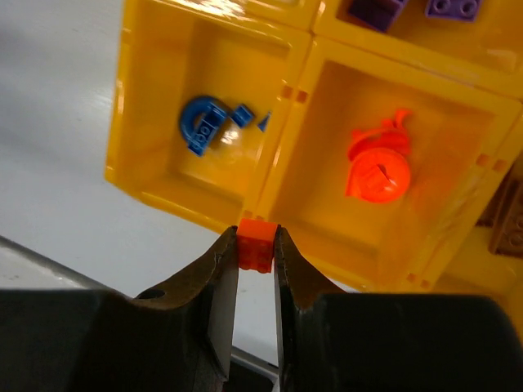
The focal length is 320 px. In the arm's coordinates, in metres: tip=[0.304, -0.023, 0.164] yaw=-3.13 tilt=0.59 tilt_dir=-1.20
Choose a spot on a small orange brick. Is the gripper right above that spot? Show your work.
Small orange brick: pixel (256, 245)
Going straight down, the gripper lands at: (285, 188)
Offset right in the picture ≈ 0.004 m
Offset up in the picture ≈ 0.003 m
Picture right, in the arm's axes = (cos(yaw), sin(yaw)) = (cos(-3.13), sin(-3.13)) = (-1.000, -0.012)
Picture up, in the arm's axes = (-sin(yaw), cos(yaw)) = (0.012, -1.000)
Move = offset right * picture right + offset up * picture up = 0.004 * (-1.000, -0.012) + 0.003 * (0.012, -1.000) = (-0.004, -0.003) m
New position = tip + move = (0.304, -0.023) + (-0.004, -0.003) = (0.300, -0.026) m
Length of the move = sqrt((-0.004)^2 + (-0.003)^2) = 0.005 m
Lined up (within 0.02 m)? 0.005 < 0.02, so yes
